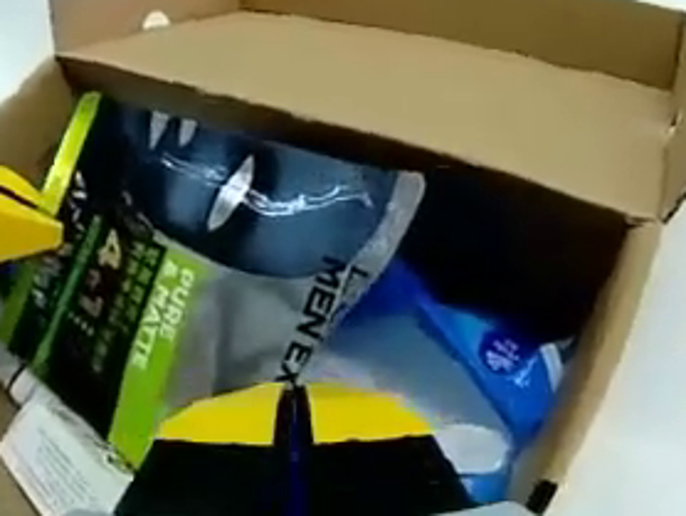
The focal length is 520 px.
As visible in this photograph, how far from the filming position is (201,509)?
6.9 cm

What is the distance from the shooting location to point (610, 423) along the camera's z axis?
0.165 meters

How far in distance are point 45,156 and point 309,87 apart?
0.175 metres

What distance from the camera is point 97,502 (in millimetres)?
130

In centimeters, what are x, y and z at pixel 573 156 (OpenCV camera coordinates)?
(6.7, -2.6, 13.8)

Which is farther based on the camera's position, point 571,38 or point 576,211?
point 571,38

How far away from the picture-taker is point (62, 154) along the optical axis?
0.194 m

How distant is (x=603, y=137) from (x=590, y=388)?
0.313 ft

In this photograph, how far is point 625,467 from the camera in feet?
0.508

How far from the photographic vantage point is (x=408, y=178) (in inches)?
5.53

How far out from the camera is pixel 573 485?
15.8 centimetres

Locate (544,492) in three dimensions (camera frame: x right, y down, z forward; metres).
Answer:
(0.039, 0.047, 0.089)

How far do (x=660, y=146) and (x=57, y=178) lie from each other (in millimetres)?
228

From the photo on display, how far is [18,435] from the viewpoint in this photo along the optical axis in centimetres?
14.7

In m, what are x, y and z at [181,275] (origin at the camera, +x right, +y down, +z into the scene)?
(-0.051, 0.006, 0.160)

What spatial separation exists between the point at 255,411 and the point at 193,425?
0.044ft

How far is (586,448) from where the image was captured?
0.164 meters

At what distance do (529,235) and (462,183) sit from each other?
0.076 feet

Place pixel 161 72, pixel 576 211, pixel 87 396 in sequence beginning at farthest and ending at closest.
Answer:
pixel 161 72 > pixel 87 396 > pixel 576 211

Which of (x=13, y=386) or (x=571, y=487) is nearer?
(x=571, y=487)

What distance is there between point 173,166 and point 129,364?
7.0cm

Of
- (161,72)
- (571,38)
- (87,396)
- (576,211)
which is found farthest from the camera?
(571,38)

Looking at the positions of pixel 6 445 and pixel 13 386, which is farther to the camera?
pixel 13 386
